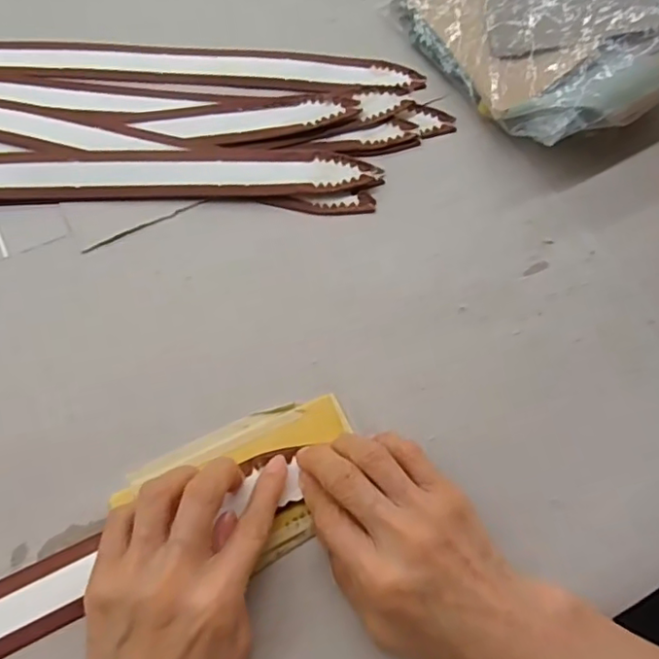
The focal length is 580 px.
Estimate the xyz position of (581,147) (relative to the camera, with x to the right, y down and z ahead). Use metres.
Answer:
(0.199, -0.144, 0.443)

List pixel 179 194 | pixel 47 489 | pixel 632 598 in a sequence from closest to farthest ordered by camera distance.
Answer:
pixel 632 598 < pixel 47 489 < pixel 179 194

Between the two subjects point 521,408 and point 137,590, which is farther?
point 521,408

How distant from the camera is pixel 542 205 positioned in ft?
1.373

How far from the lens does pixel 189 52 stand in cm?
48.3

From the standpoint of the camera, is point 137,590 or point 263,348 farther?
point 263,348

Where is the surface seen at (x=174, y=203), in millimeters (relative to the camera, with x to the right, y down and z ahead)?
(-111, -91, 423)

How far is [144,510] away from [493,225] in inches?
11.46

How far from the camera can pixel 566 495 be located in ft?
1.092

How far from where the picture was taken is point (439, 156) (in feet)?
1.440

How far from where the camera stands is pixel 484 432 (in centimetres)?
34.7

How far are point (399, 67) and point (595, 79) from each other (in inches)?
6.14

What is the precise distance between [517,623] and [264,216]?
0.293m

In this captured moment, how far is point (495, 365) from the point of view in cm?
36.5

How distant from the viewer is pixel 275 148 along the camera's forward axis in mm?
430

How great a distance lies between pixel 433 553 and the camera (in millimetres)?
273

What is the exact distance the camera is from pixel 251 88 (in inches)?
18.01

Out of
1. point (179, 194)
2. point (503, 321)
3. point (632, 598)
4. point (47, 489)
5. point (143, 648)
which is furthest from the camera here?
point (179, 194)

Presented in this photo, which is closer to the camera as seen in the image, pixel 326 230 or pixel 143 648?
pixel 143 648

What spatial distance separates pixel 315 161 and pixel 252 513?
246mm

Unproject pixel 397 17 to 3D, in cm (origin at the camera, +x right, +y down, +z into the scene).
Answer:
(5.9, -27.3, 49.7)

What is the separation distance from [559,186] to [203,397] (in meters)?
0.299

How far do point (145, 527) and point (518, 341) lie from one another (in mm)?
243
